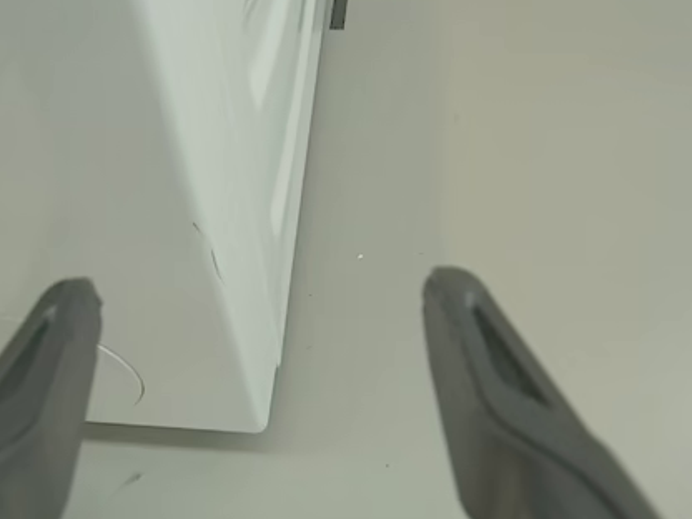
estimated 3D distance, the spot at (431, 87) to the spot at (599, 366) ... 10 inches.
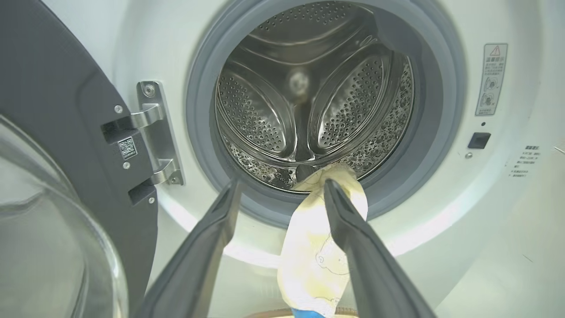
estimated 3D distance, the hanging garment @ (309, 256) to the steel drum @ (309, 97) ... 15 inches.
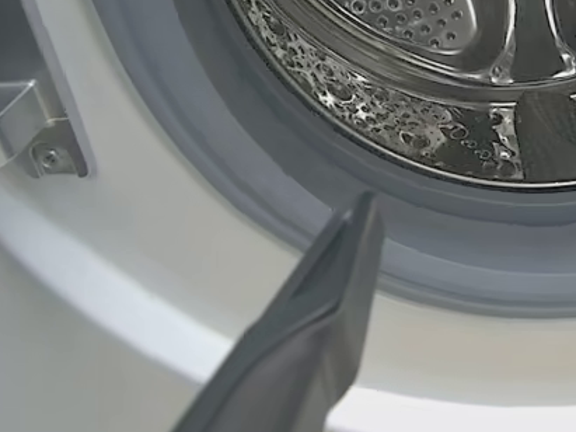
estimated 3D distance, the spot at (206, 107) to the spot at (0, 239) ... 4 inches.
